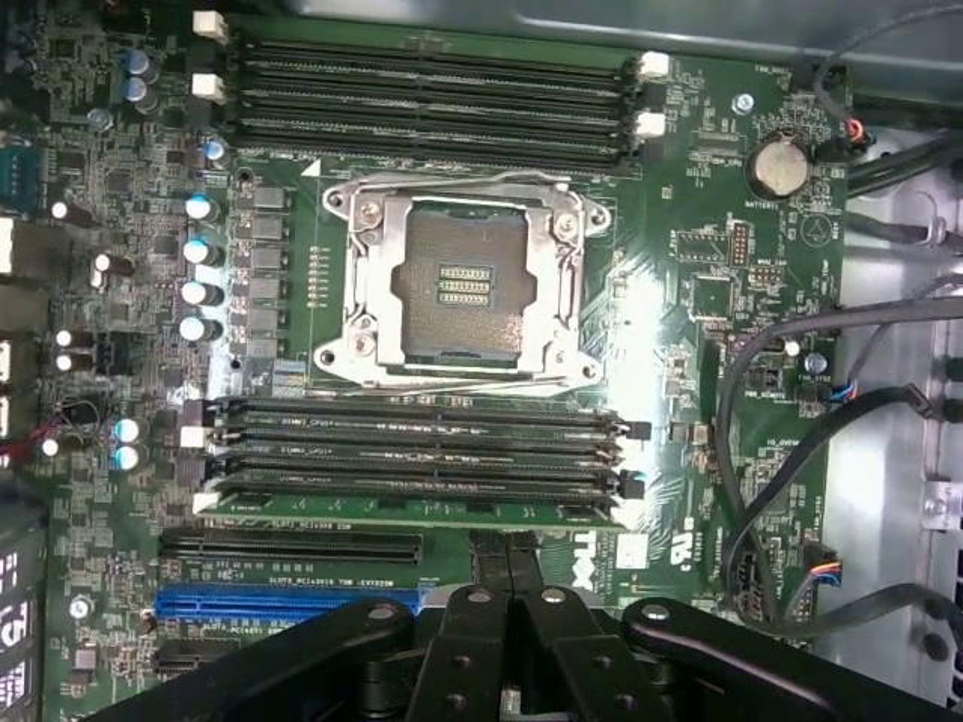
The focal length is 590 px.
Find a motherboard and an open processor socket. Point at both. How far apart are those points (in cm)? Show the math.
Motherboard: at (707, 224), depth ≈ 22.0 cm
Open processor socket: at (459, 286), depth ≈ 21.1 cm
Difference in the image plane ≈ 9.5 cm
Depth difference = 22.0 − 21.1 = 0.9 cm
Total distance = √(difference in the image plane² + depth difference²) = √(9.5² + 0.9²) = 9.5 cm
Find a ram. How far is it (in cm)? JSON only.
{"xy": [423, 509], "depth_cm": 20.6}
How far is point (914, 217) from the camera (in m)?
0.242
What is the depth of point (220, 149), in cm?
19.9
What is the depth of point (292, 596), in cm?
20.9
